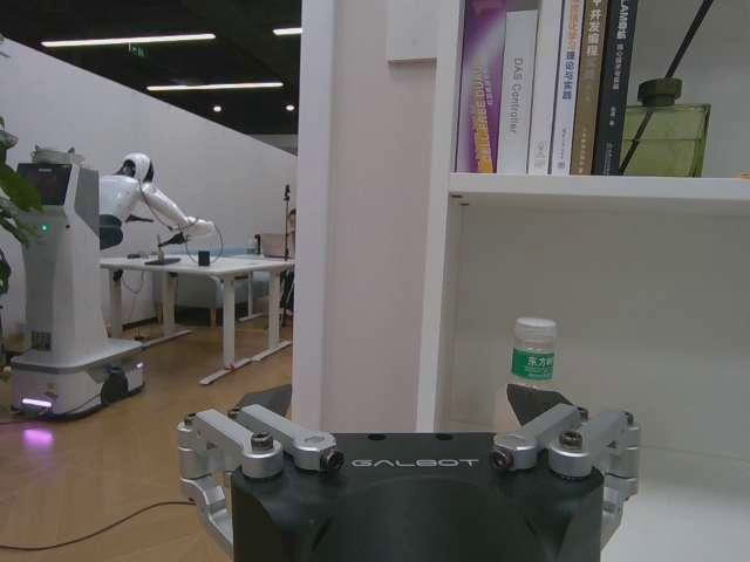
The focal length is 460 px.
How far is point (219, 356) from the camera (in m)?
3.626
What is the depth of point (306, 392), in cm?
77.0
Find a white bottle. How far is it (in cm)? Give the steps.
Location: (532, 363)
Edge pixels: (510, 371), (553, 383)
Size in the image = sqrt((553 - 510)^2 + (383 - 371)^2) = 45 px
Real size ≈ 4.3 cm
Depth = focal length * real size / size in the image = 460 * 4.3 / 45 = 44.0 cm
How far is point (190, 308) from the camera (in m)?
4.858
